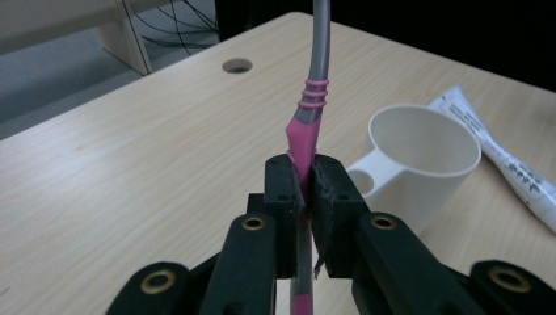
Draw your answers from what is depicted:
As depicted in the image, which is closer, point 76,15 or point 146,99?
point 146,99

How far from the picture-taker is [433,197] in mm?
192

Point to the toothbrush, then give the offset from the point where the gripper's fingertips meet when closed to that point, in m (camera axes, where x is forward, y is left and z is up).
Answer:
(307, 129), offset (-0.020, 0.000, 0.017)

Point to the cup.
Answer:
(418, 164)

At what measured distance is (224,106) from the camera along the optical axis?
0.39 metres

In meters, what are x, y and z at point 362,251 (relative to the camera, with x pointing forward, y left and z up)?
(0.068, -0.020, -0.022)

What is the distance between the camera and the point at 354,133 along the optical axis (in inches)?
13.79

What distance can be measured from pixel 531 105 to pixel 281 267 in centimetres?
48.7

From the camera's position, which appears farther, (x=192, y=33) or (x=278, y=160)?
(x=192, y=33)

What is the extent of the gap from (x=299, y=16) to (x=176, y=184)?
489mm

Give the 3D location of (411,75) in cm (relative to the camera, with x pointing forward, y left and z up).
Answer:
(44.7, -20.9, 13.0)

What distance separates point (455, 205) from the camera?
0.911 feet

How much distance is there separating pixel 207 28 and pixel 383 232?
7.081 ft

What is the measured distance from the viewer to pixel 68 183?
0.29m

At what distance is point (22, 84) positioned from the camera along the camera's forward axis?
157.0 centimetres

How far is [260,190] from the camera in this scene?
287 mm

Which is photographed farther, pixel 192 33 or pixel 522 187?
pixel 192 33

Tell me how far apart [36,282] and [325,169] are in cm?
26.1

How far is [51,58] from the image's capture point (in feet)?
5.81
